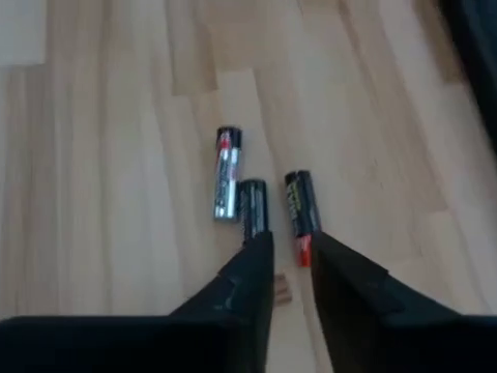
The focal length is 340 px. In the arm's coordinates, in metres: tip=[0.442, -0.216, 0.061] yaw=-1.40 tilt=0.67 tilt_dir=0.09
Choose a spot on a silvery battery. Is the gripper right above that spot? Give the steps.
Silvery battery: pixel (229, 134)
Spot straight below the gripper: (269, 263)
Offset right in the picture ≈ -0.021 m
Offset up in the picture ≈ 0.065 m
Picture right, in the arm's axes = (cos(yaw), sin(yaw)) = (cos(-1.40), sin(-1.40)) = (0.170, -0.985)
Picture up, in the arm's axes = (-sin(yaw), cos(yaw)) = (0.985, 0.170)
Move = offset right × picture right + offset up × picture up = -0.021 × (0.170, -0.985) + 0.065 × (0.985, 0.170) = (0.060, 0.032) m
New position = tip + move = (0.442, -0.216) + (0.060, 0.032) = (0.502, -0.184) m
Length of the move = √(0.060² + 0.032²) = 0.068 m
Lined up (within 0.02 m)? 0.068 ≥ 0.02, so no
